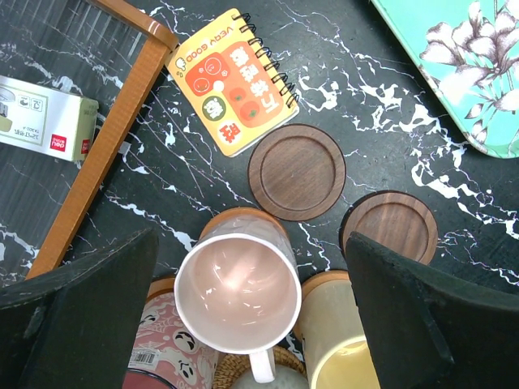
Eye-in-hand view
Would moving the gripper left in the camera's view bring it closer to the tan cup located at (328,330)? no
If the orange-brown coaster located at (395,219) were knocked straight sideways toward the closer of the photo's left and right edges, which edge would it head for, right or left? right
